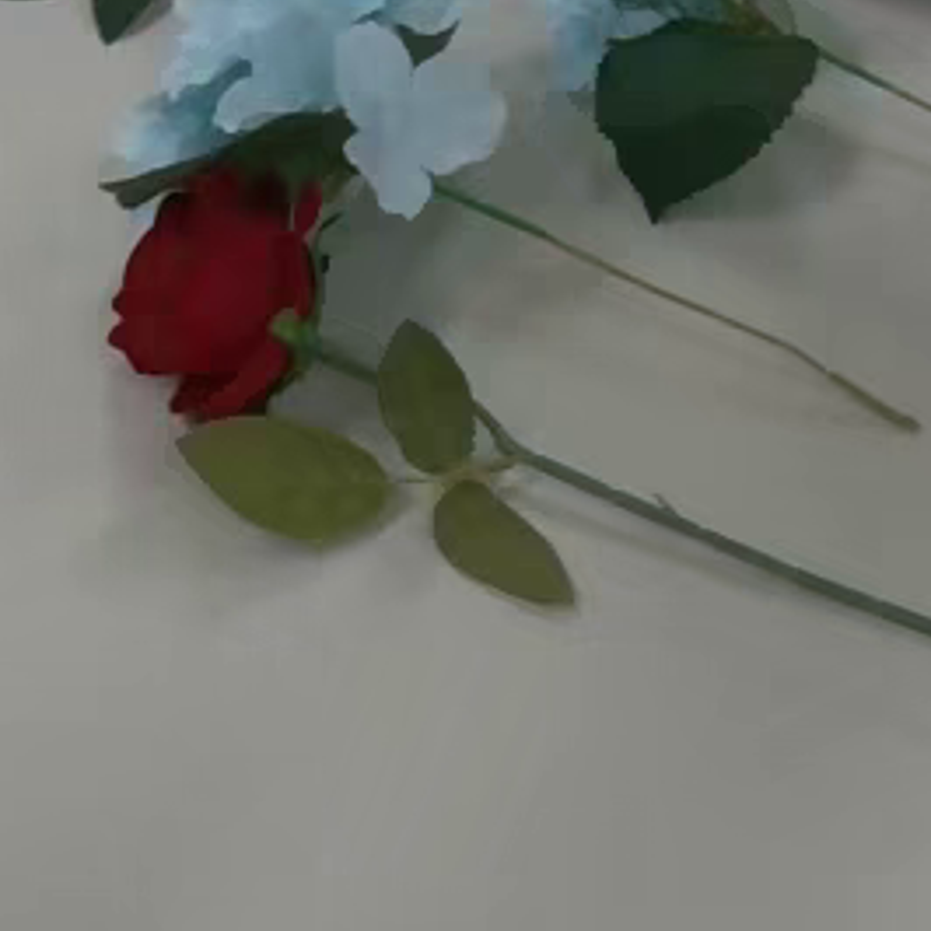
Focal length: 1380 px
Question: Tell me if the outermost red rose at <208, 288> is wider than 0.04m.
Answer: yes

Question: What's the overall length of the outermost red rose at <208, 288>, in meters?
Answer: 0.082

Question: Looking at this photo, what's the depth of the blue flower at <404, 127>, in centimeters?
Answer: 45.0

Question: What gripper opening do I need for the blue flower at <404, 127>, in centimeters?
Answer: 5.5

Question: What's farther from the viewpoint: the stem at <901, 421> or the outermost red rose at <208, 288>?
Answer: stem

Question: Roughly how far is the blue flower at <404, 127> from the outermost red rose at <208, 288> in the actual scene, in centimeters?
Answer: 8.5

